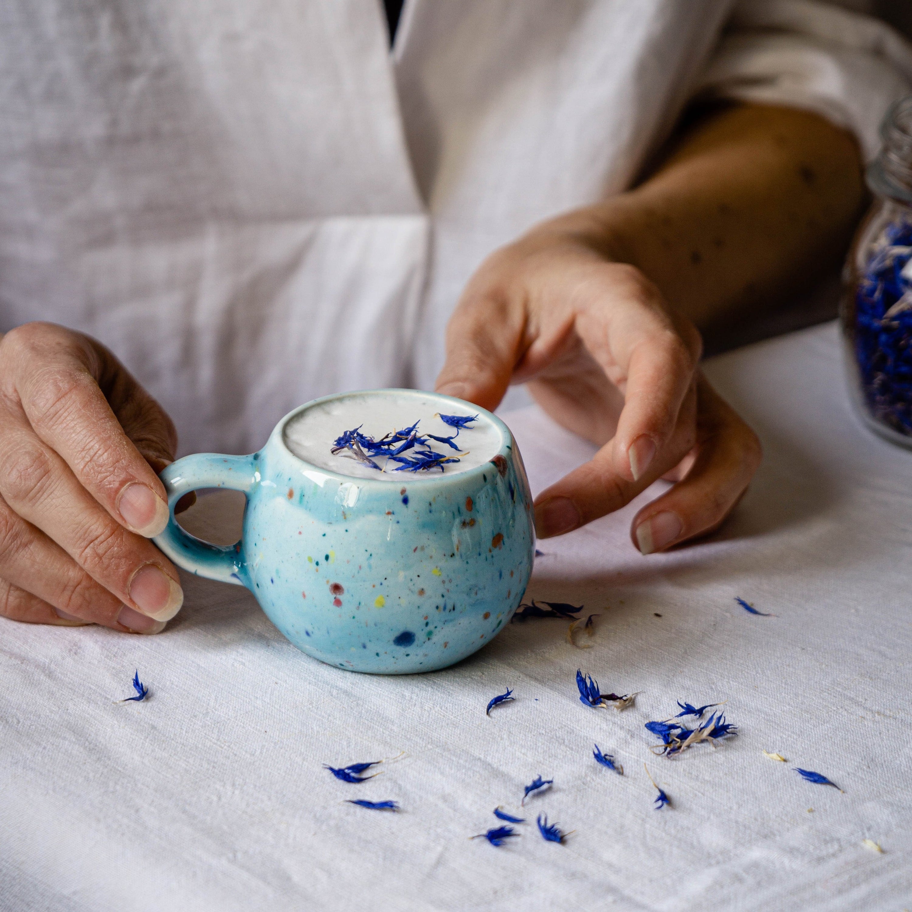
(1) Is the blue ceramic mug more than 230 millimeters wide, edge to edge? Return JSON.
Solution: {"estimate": false}
